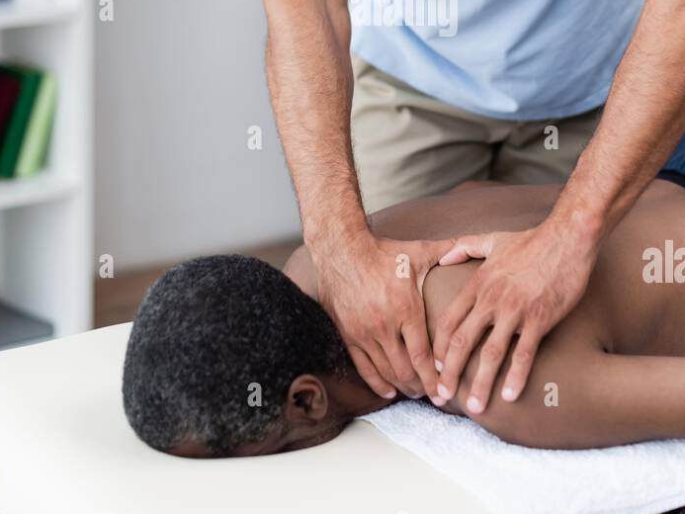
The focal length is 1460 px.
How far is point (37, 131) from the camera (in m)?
2.893
